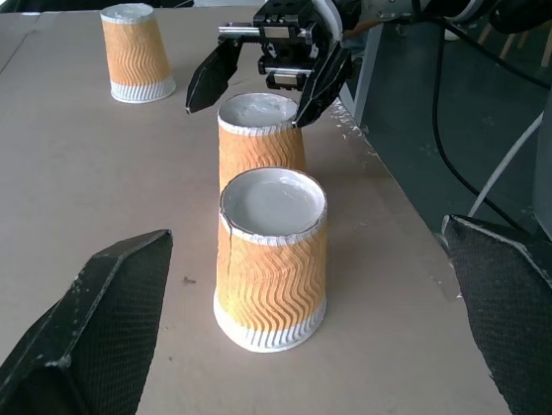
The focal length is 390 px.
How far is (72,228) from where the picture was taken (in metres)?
0.284

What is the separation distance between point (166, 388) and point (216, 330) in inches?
1.65

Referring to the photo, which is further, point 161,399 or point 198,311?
point 198,311

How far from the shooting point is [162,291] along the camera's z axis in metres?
0.094

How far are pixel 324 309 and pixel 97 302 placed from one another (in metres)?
0.193

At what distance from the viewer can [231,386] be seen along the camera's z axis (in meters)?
0.203

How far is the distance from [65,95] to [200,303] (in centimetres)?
32.6

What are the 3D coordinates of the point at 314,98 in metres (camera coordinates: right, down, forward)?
(0.023, -0.066, 0.238)

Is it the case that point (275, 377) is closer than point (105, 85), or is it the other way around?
point (275, 377)

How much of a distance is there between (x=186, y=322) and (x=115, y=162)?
180 millimetres

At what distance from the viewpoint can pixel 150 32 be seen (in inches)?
15.78

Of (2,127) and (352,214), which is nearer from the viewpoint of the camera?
(352,214)

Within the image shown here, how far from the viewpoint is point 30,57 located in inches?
19.91

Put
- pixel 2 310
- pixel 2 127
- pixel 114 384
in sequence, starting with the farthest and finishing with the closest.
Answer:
1. pixel 2 127
2. pixel 2 310
3. pixel 114 384

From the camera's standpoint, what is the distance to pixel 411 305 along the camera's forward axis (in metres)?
0.243

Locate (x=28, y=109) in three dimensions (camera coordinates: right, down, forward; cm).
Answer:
(-26.1, -10.4, 41.1)

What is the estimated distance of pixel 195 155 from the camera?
14.01 inches

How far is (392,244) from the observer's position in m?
0.282

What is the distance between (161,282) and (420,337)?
18.4 cm

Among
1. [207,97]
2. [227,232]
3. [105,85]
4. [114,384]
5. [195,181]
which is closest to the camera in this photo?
[114,384]

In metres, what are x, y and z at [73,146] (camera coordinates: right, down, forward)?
(-0.188, -0.057, 0.364)

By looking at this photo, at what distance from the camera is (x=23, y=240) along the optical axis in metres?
0.273
